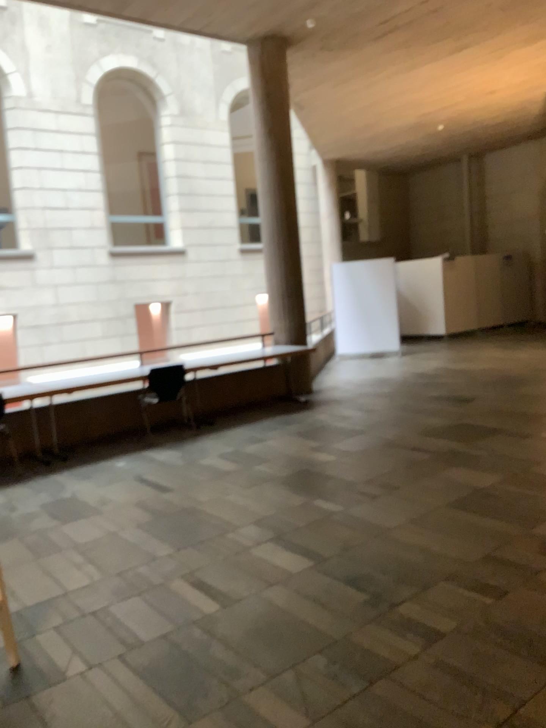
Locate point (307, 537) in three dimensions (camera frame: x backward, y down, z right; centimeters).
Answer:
(-370, 106, 20)

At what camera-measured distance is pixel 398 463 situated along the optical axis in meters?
4.95

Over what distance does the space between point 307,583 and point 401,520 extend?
37.4 inches

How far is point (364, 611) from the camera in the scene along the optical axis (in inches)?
111

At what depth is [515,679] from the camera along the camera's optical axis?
225 cm

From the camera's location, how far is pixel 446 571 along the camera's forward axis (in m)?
3.12

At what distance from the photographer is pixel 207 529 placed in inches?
156

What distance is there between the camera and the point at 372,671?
93.0 inches

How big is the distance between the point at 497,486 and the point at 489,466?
420mm

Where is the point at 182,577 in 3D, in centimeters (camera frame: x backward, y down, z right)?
(-332, 116, -50)

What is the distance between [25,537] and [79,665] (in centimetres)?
170

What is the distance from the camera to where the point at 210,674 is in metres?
2.43

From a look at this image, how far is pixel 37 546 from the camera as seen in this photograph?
12.8ft

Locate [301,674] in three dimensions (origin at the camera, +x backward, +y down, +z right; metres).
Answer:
(-2.38, 1.21, 0.11)

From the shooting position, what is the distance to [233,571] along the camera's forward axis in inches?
131
